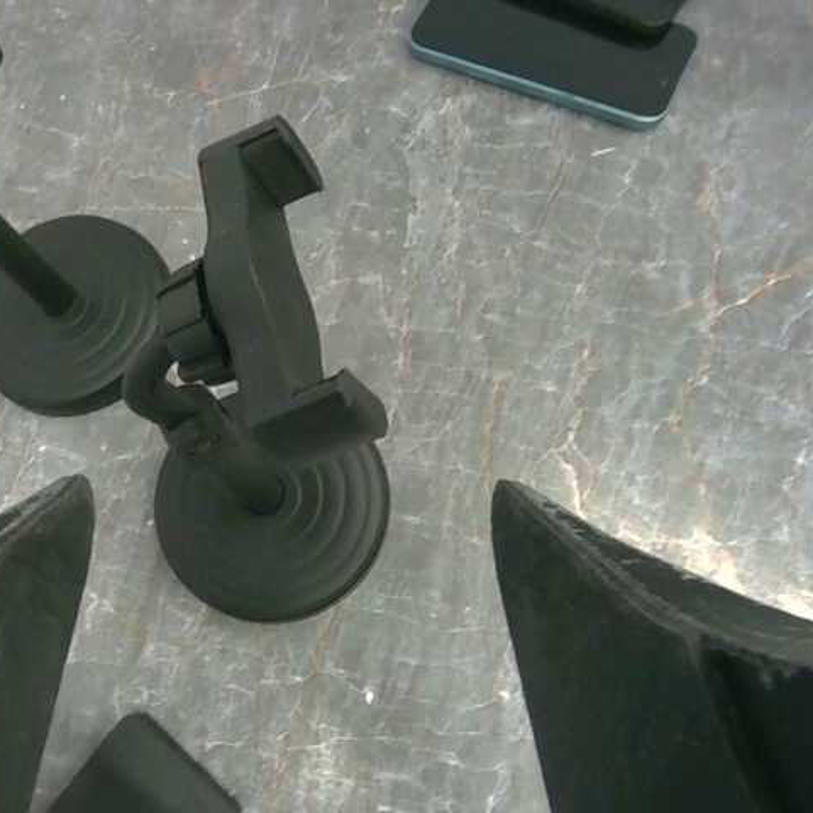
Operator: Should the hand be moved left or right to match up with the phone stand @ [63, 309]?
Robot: left
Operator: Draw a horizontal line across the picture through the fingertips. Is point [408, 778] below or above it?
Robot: below
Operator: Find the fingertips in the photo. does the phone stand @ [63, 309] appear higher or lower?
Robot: higher
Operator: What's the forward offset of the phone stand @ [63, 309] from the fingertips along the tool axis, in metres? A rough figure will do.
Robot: 0.20
